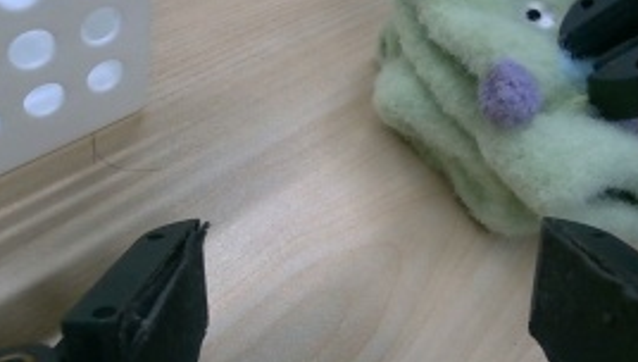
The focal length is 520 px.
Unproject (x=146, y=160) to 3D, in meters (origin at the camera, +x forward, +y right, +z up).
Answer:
(0.141, -0.047, 0.005)

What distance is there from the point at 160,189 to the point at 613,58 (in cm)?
12.6

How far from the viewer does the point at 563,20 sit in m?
0.150

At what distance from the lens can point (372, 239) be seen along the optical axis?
0.147m

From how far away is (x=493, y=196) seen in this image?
0.483 feet

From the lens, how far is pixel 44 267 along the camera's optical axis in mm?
118

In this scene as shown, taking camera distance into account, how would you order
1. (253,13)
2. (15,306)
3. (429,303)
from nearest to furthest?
(15,306)
(429,303)
(253,13)

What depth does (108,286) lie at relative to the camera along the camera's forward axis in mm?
74

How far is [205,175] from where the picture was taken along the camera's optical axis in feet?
0.472

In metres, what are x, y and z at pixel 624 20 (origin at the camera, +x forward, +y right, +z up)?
(0.138, 0.082, 0.043)

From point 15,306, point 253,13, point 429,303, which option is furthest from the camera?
point 253,13

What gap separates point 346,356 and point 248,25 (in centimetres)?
11.7

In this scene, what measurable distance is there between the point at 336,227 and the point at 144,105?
64 mm

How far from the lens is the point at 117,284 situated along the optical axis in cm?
7.5

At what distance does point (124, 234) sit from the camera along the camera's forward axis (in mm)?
128

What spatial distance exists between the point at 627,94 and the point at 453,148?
4.5 centimetres

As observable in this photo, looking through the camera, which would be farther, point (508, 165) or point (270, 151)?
point (270, 151)

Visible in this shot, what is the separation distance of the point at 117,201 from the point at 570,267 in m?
0.105

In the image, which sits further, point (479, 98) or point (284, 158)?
point (284, 158)

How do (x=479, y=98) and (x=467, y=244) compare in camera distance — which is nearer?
(x=479, y=98)

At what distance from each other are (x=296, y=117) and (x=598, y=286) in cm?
10.9

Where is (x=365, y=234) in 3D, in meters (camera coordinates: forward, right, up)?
(0.147, 0.013, -0.015)

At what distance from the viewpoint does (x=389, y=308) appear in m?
0.136
